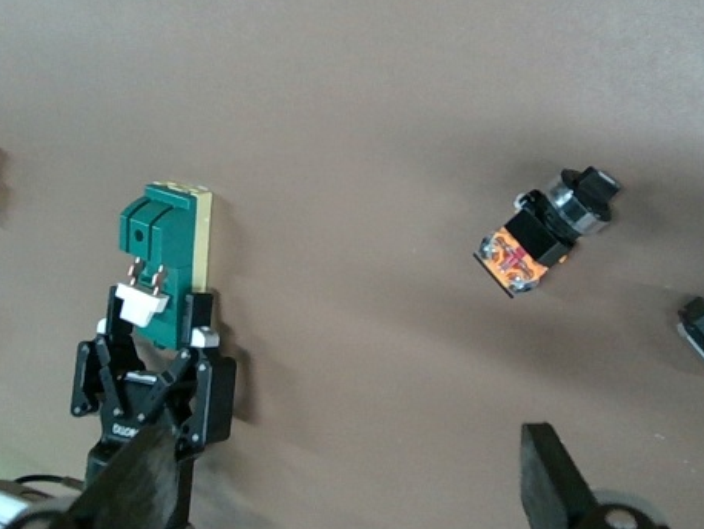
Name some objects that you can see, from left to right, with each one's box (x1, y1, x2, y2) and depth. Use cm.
- black plastic part: [504, 209, 573, 266], 30.8 cm
- black plastic part: [520, 189, 581, 249], 31.2 cm
- black plastic part: [561, 166, 621, 223], 29.8 cm

